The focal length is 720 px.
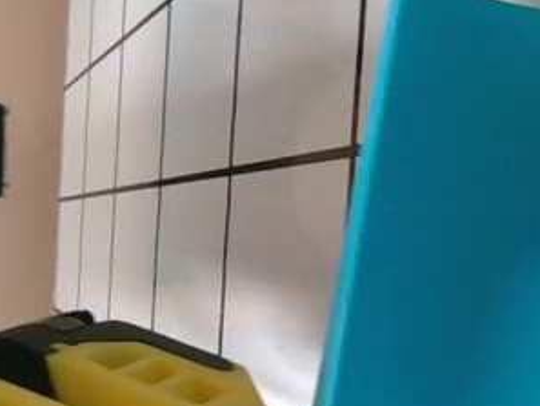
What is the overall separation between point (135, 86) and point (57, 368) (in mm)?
337

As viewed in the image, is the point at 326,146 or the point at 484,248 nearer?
the point at 484,248

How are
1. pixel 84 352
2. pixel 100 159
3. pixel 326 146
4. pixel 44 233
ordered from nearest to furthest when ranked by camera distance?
pixel 84 352 < pixel 326 146 < pixel 100 159 < pixel 44 233

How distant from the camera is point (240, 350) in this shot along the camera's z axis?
0.29 meters

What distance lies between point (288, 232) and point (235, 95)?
8.2 cm

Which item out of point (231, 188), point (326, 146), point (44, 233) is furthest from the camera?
point (44, 233)

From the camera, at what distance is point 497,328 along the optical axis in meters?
0.15

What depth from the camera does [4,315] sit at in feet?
2.28

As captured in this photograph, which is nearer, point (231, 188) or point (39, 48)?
point (231, 188)

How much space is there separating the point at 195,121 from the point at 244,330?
0.12 m

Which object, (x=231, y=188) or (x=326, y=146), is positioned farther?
(x=231, y=188)

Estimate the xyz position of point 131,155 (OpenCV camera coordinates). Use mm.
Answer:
(-86, -28, 468)

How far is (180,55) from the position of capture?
1.286 ft

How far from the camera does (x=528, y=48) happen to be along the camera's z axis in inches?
6.26

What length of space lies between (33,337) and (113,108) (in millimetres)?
368

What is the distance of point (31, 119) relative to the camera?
0.72 metres

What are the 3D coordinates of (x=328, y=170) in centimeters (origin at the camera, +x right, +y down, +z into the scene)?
(2.0, -1.1, 24.3)

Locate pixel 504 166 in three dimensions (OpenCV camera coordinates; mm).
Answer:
(52, -8, 158)

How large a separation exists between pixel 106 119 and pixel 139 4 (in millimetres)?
96

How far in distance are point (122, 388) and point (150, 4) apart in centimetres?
34.7

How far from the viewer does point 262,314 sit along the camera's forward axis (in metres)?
0.28

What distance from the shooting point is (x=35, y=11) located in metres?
0.73

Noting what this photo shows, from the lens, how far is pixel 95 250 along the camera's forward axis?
54.1cm
